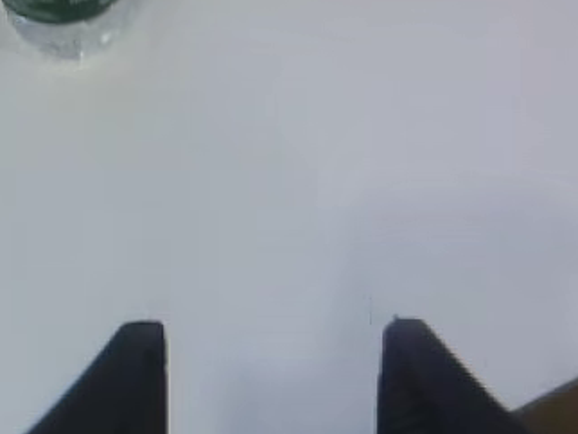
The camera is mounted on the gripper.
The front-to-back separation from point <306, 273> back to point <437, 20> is seventy-four millimetres.
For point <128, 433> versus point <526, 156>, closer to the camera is point <128, 433>.
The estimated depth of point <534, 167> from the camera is four hundred six millimetres.
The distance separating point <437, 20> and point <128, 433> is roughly three hundred eighty-six millimetres.
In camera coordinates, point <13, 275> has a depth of three hundred sixty-five millimetres.
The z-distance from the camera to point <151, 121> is four hundred seven millimetres.
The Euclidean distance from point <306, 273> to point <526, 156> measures one hundred nineteen millimetres.
